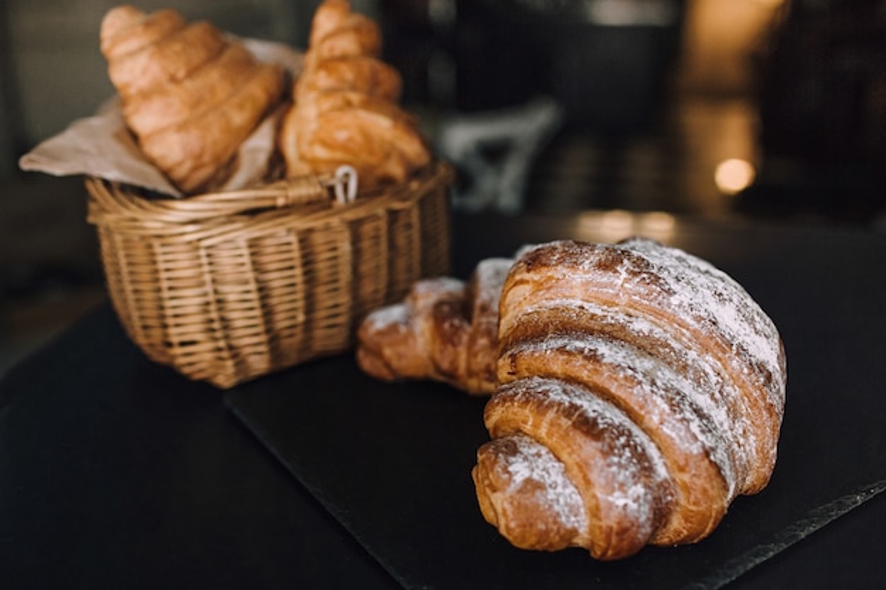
Say the depth of the woven basket handle. 78.8 centimetres
Would the wicker basket be more than 30 centimetres from the camera in this shot? Yes or no? yes
Where along the depth axis is the basket rim, counting from the camera? 77.9 centimetres
Where along the depth axis is the point at 794,470, counting from the camera? 71.6 centimetres
Kindly provide the distance between the basket rim at 245,208 and the woven basket handle at 280,194. 2.5 centimetres
Checking: how far is the wicker basket at 262,268 from the point at 310,382? 8.8 centimetres
Estimate the distance between the camera and the point at 310,382. 83.6 centimetres
